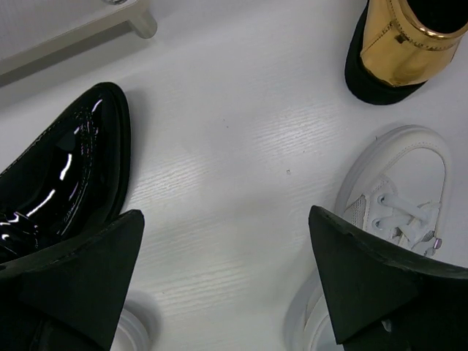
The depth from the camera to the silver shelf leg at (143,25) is twenty-eight centimetres.
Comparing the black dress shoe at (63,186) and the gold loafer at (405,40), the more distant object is the black dress shoe.
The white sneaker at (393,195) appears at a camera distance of twenty-three centimetres.
